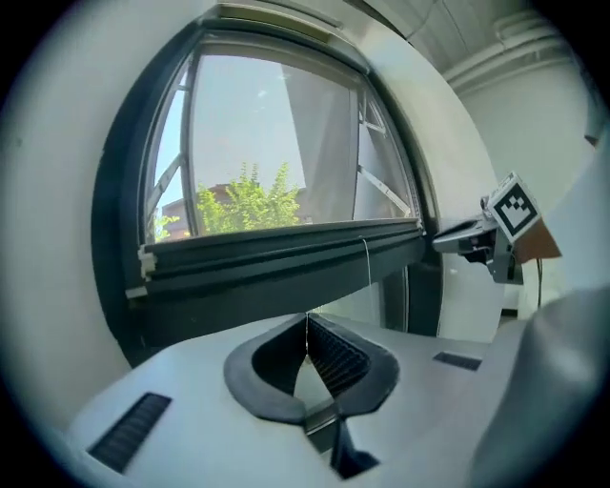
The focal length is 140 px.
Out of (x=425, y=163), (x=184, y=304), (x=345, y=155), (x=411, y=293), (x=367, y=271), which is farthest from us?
(x=345, y=155)

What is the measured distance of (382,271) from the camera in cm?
30.1

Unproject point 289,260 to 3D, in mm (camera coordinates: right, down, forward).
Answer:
(-24, 24, 202)

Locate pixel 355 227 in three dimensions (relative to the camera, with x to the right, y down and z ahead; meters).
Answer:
(0.094, -0.031, 0.268)

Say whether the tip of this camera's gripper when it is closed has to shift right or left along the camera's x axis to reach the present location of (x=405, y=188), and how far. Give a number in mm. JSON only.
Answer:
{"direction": "right", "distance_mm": 338}

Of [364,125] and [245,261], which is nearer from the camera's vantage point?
[245,261]

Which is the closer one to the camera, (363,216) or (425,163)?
(425,163)

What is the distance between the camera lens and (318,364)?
0.287 ft

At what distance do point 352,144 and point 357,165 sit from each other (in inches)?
4.02

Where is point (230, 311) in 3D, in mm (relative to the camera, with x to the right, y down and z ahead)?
(-98, 88, 164)

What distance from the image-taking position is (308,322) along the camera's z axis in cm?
9.5

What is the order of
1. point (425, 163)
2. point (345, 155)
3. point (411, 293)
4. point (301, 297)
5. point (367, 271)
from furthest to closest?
point (345, 155)
point (411, 293)
point (425, 163)
point (367, 271)
point (301, 297)

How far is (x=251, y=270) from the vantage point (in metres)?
0.18

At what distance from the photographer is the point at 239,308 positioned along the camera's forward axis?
6.68 inches

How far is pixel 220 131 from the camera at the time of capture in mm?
342

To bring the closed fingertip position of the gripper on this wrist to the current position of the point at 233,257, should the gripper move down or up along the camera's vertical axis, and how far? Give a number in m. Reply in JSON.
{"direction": "up", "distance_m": 0.035}

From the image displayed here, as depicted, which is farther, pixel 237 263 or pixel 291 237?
pixel 291 237

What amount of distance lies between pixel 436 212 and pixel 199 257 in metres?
0.64

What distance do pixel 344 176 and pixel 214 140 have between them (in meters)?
0.54

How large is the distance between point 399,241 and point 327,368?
35.7 centimetres

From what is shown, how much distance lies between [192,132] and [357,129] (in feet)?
2.13

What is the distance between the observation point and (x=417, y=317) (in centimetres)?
46.3

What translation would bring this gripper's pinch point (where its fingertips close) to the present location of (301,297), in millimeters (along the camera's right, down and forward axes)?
(-15, 29, 100)

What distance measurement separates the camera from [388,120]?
0.40m

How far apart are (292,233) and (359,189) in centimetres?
55.4

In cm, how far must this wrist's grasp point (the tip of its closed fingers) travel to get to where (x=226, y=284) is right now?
11.9

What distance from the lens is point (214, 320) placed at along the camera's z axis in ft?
0.51
